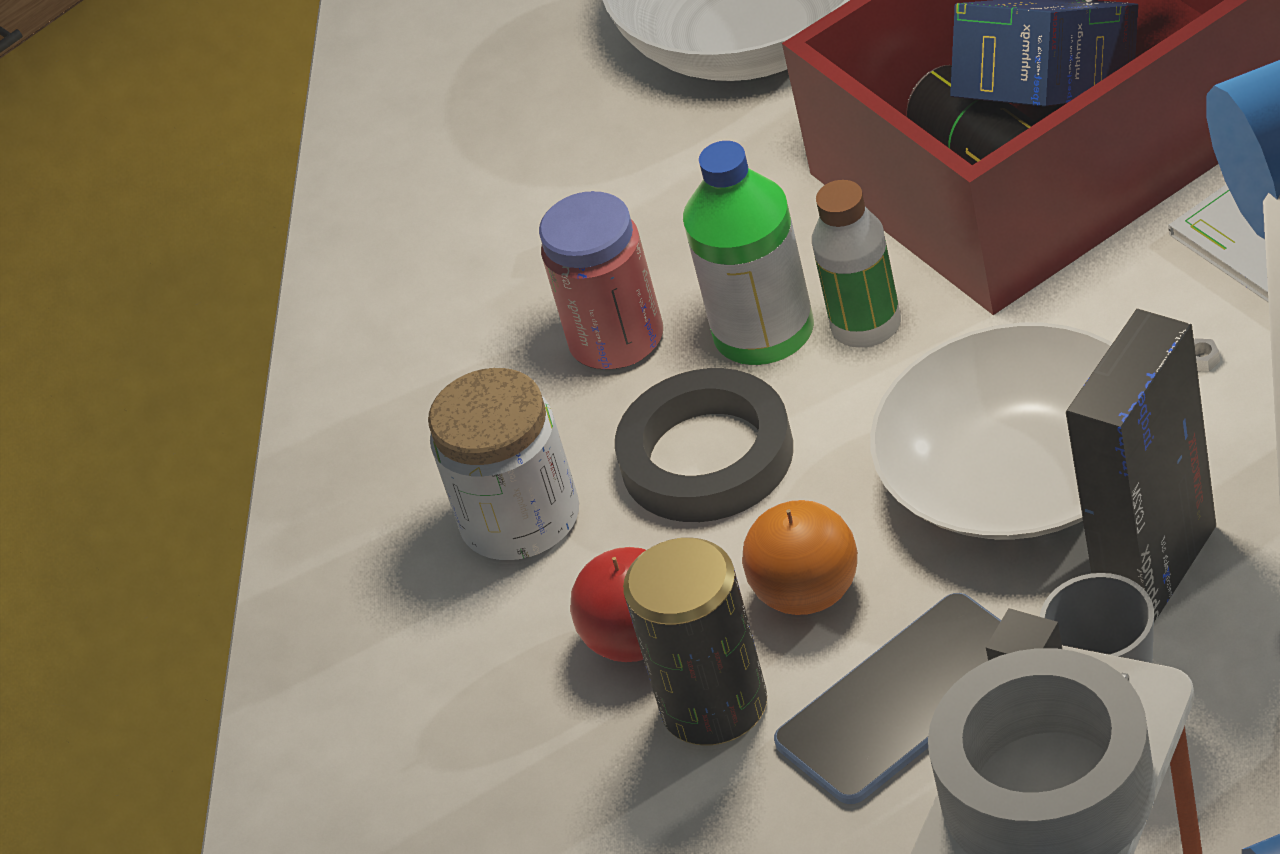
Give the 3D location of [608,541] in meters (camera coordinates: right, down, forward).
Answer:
(-0.020, 0.073, 2.306)

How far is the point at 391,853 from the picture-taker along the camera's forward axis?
7.106 feet

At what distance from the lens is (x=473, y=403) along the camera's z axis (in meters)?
2.264

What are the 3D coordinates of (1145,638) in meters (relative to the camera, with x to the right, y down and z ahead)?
(0.287, 0.120, 2.055)

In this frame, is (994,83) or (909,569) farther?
(994,83)

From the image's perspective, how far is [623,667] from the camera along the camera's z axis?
2.231m

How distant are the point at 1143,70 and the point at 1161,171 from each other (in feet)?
0.303

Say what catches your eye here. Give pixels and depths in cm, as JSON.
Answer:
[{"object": "box", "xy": [1144, 457], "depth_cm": 208.6}, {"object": "jar", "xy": [502, 464], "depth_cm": 224.6}]

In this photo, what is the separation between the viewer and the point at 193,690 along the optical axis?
11.134 feet

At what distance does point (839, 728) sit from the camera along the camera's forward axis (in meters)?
2.154

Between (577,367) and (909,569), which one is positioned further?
(577,367)

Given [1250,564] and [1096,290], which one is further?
[1096,290]

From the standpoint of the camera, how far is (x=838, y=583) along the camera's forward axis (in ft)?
7.213

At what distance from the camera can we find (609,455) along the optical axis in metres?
2.358

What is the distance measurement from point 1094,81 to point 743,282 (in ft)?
0.959

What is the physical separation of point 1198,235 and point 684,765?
1.693 feet

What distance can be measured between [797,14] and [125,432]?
124.8 centimetres

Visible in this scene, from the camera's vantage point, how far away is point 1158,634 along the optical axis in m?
2.167
